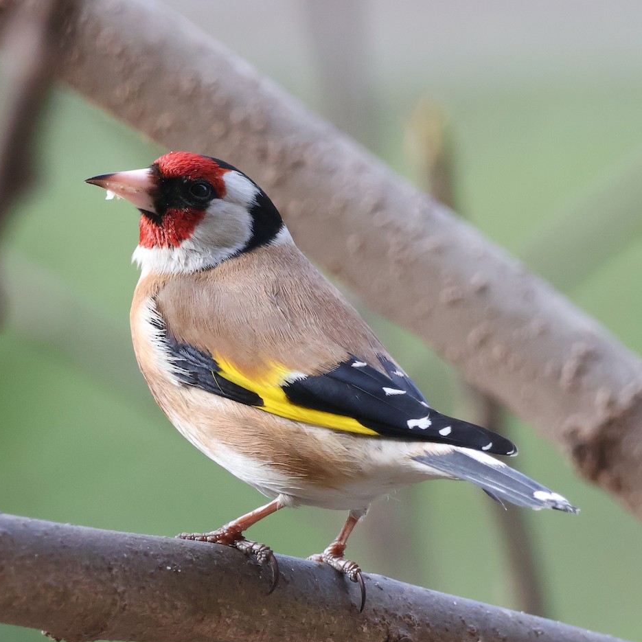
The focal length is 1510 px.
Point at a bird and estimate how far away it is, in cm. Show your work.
Location: (280, 362)
Endpoints: (106, 175), (567, 511)
Size in pixels = sqrt((567 - 106)**2 + (511 - 175)**2) = 570 px
Actual size ~ 11.6 cm
Depth = focal length * actual size / size in pixels = 1510 * 11.6 / 570 = 30.7 cm
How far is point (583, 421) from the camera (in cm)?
36.0
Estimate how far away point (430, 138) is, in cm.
40.6
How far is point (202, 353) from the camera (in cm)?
31.0
